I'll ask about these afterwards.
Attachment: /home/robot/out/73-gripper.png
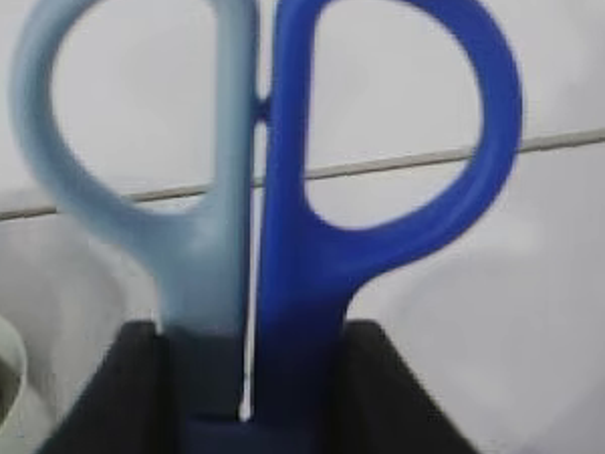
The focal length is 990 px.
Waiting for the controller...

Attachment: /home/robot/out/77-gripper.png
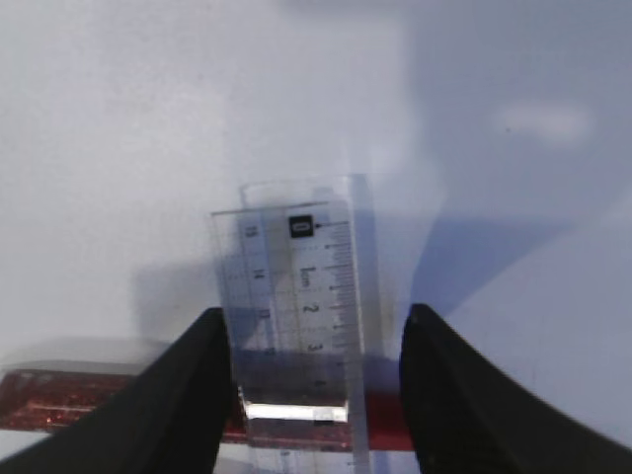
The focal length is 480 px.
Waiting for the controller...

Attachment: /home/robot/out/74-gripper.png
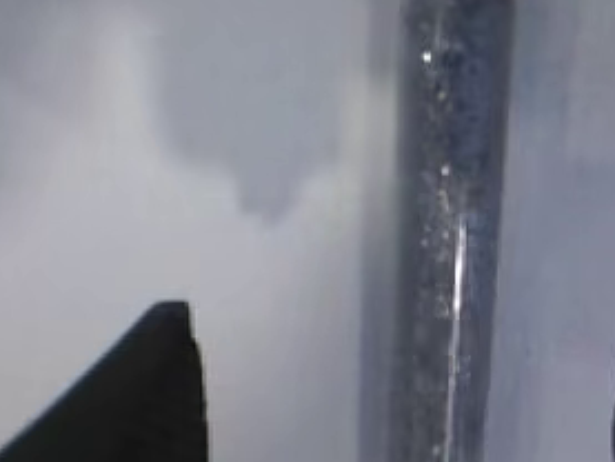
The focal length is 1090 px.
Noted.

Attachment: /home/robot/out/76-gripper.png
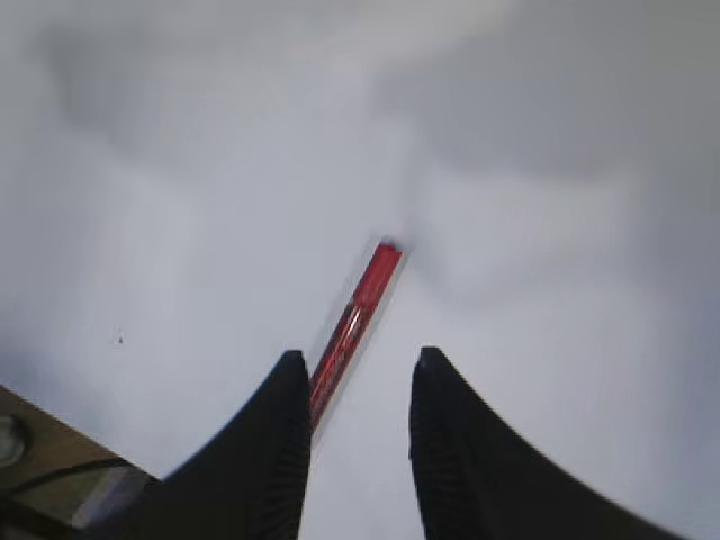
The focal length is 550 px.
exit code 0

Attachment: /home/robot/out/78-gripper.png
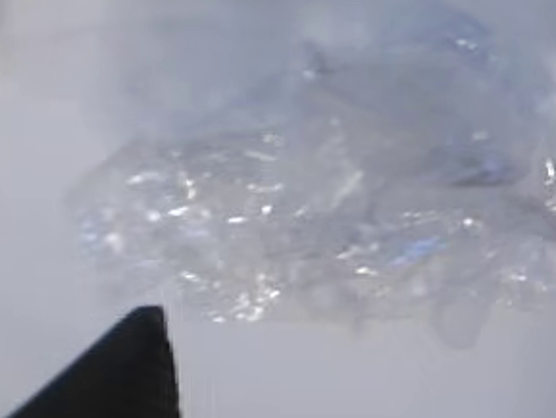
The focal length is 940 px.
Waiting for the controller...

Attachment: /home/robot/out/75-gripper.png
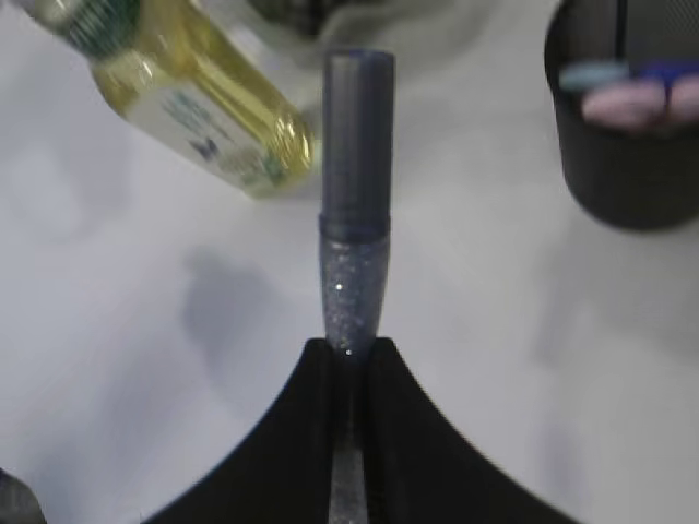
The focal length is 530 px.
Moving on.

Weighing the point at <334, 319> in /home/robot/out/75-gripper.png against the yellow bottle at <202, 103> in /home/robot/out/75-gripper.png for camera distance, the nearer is the point at <334, 319> in /home/robot/out/75-gripper.png.
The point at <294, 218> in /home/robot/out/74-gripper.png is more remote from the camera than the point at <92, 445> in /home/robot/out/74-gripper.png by 2 in.
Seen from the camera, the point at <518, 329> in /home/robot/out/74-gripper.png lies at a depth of 6 in.
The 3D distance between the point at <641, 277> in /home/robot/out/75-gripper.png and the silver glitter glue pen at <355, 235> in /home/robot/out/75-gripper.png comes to 9 in.
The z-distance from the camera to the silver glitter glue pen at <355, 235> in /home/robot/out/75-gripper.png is 4 in.
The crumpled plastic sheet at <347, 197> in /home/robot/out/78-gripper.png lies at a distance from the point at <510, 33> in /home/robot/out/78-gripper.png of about 2 in.
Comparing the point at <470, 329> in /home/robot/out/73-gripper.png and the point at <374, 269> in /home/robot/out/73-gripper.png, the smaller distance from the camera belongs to the point at <374, 269> in /home/robot/out/73-gripper.png.
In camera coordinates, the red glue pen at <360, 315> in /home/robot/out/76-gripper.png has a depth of 11 in.
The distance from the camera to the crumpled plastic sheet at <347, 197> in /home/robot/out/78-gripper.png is 7 in.
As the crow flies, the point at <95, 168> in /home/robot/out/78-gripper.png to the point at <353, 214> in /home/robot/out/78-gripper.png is 2 in.
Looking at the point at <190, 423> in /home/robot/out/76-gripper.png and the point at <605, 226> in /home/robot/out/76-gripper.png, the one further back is the point at <190, 423> in /home/robot/out/76-gripper.png.
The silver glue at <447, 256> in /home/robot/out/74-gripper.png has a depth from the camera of 6 in.
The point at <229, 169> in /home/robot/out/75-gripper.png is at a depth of 14 in.
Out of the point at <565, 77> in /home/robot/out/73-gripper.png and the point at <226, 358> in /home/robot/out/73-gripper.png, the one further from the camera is the point at <565, 77> in /home/robot/out/73-gripper.png.
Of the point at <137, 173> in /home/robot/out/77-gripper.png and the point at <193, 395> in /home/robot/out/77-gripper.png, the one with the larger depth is the point at <137, 173> in /home/robot/out/77-gripper.png.
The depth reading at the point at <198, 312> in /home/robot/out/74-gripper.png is 6 in.
